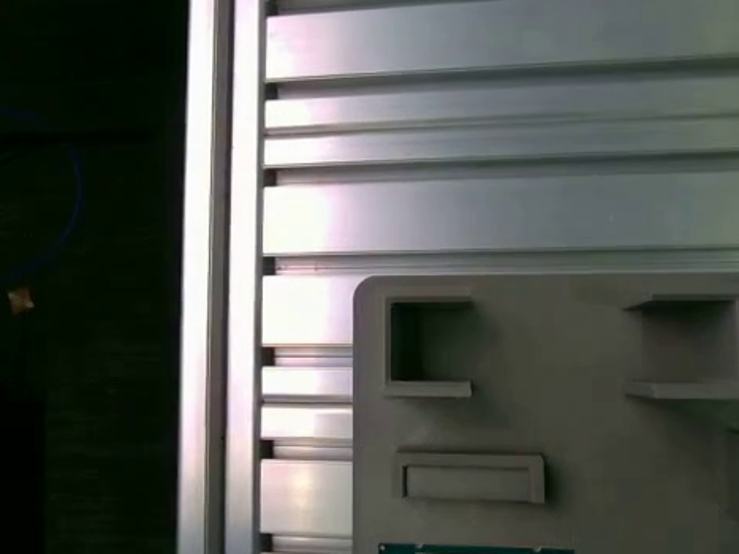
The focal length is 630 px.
When you look at this photo, can you tell me which of the two, point <473, 220> or point <117, 456>, is positioned farther away from the camera that took it?
point <117, 456>

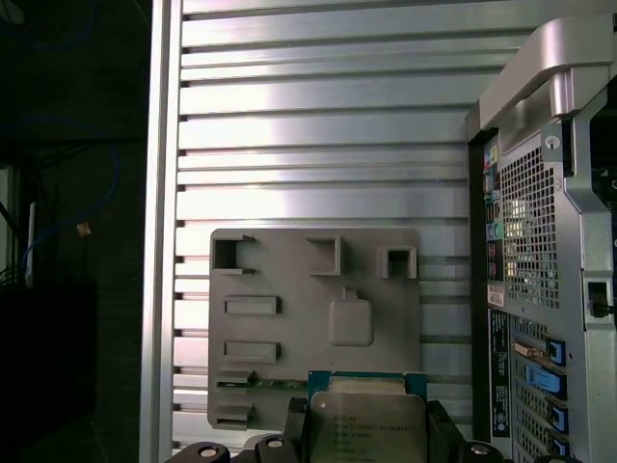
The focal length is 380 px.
When you look at this photo, can you tell me which of the two, point <116, 29> or the cpu at <366, 424>, is positioned farther away from the camera that took it?
point <116, 29>

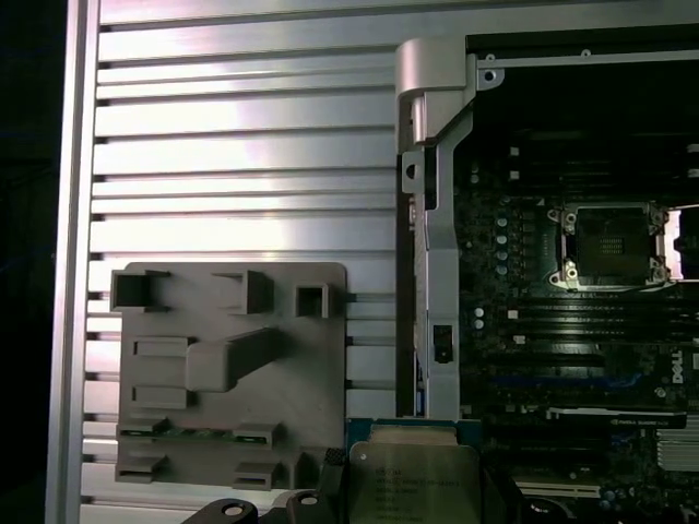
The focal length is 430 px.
When you look at this photo, can you tell me which of the two, the cpu at <414, 480> or the grey moulded fixture at <229, 370>, is positioned farther away from the camera that took it?
the grey moulded fixture

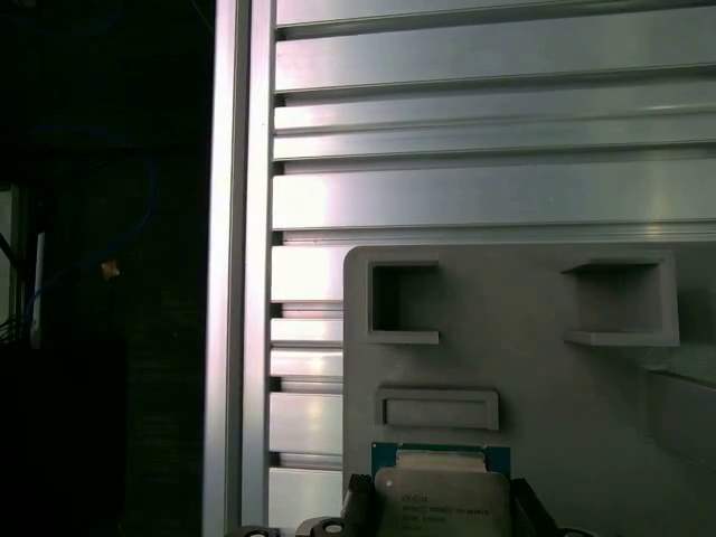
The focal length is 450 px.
When you look at this photo, can you tell me which of the two, the cpu at <443, 501> or point <126, 313>, is positioned farther away from the camera that took it?
point <126, 313>

